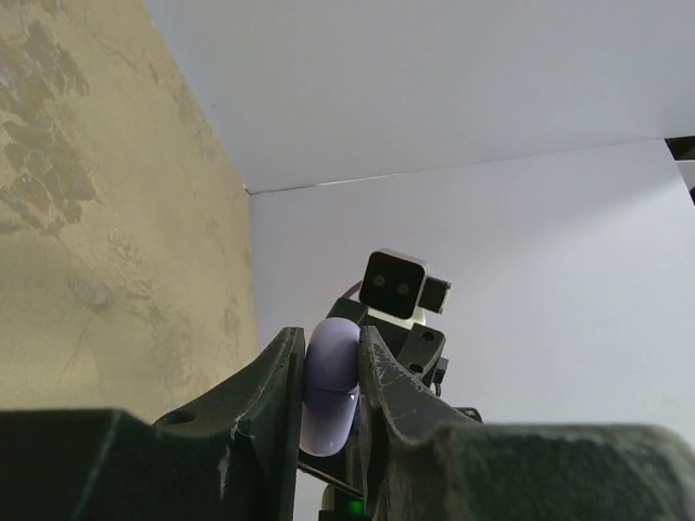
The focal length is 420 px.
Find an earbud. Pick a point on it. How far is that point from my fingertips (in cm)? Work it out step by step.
Where the fingertips would meet: at (329, 335), depth ≈ 14.8 cm
Earbud: at (331, 390), depth ≈ 13.7 cm
Forward = object depth - fingertip depth = 13.7 - 14.8 = -1.1 cm
Right of the fingertips ≈ 0.1 cm
Down from the fingertips ≈ 1.6 cm
Straight-line distance = sqrt(forward^2 + right^2 + down^2) = sqrt((-1.1)^2 + 0.1^2 + 1.6^2) = 1.9 cm
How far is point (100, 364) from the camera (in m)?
0.294
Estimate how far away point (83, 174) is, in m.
0.304
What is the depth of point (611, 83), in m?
0.741
